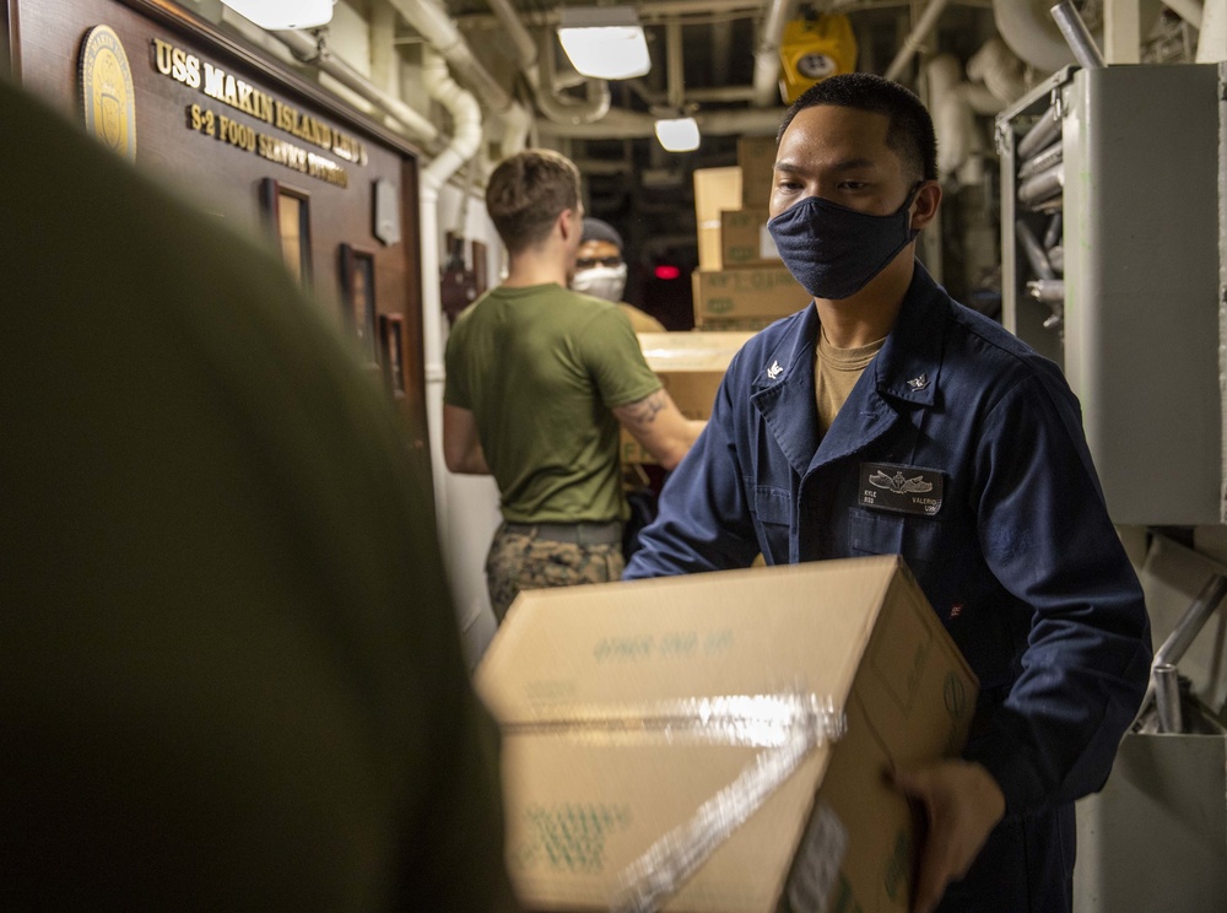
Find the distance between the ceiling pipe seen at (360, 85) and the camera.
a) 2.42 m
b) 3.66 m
b
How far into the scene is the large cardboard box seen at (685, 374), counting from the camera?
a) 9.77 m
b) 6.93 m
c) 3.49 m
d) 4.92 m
c
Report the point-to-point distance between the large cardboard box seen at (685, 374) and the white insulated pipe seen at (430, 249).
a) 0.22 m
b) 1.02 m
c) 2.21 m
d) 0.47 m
b
